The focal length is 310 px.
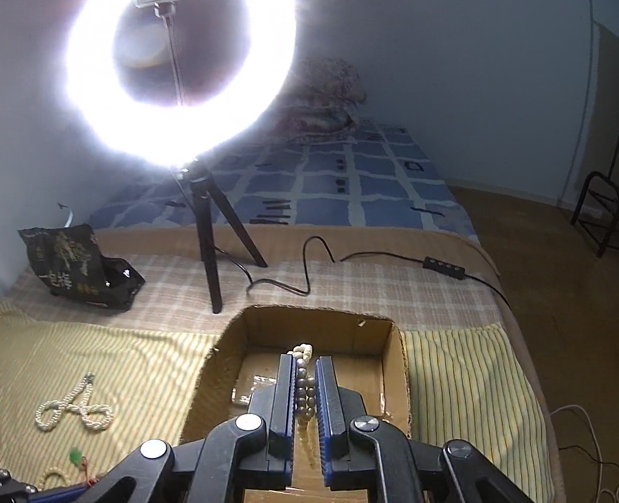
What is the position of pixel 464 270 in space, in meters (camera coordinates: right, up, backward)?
(0.256, -0.027, -0.455)

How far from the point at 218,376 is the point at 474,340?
0.997ft

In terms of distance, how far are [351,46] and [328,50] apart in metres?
0.111

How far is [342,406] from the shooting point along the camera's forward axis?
0.270 feet

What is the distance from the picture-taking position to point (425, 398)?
27.5cm

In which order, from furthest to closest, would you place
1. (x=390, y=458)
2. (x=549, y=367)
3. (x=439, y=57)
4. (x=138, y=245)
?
(x=439, y=57) → (x=549, y=367) → (x=138, y=245) → (x=390, y=458)

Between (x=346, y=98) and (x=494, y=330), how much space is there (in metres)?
0.884

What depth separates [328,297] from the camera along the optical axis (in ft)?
1.352

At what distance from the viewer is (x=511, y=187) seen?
1.529 metres

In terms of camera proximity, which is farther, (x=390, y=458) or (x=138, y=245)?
(x=138, y=245)

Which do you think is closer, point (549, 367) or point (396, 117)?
point (549, 367)

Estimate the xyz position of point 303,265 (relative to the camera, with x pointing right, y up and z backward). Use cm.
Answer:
(-0.9, -2.2, -46.9)

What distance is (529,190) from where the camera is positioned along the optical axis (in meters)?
1.512

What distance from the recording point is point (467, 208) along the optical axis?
137.4 centimetres

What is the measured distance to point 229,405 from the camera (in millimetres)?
271

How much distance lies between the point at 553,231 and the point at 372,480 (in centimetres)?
175.4

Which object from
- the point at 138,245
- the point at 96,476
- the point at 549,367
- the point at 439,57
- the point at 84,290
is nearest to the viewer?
the point at 96,476

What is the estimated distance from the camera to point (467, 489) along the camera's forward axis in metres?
0.042

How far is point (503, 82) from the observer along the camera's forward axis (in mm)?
1184

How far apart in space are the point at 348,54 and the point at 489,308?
1351 millimetres

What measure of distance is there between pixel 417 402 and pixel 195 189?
14.13 inches

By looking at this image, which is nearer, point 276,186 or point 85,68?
point 85,68

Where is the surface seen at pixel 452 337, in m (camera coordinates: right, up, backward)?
(0.179, -0.102, -0.339)
